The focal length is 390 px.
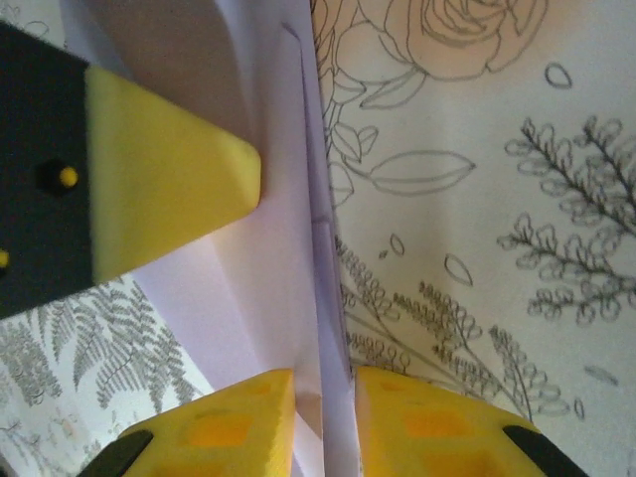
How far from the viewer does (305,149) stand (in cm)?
8.7

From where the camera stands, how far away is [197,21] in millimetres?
97

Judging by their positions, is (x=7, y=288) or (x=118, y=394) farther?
(x=118, y=394)

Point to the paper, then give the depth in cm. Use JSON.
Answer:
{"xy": [248, 298], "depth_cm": 10.7}

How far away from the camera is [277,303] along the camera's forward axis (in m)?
0.10

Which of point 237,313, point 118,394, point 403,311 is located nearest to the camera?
point 403,311

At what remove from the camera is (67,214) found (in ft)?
0.20

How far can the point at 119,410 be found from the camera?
6.59 inches

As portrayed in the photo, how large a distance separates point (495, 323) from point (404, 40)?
0.06m

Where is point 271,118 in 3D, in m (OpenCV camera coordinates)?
(-0.011, -0.028, 0.091)

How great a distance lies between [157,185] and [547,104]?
0.07 metres

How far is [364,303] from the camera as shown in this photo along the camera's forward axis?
8.9 cm

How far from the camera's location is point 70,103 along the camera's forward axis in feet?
0.20

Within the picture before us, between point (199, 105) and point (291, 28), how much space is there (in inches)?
1.35

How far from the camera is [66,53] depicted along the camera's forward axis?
59 mm

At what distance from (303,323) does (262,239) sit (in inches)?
0.92

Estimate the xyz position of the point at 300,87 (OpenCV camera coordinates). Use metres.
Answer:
(-0.004, -0.033, 0.085)

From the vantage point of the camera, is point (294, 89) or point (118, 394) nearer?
point (294, 89)
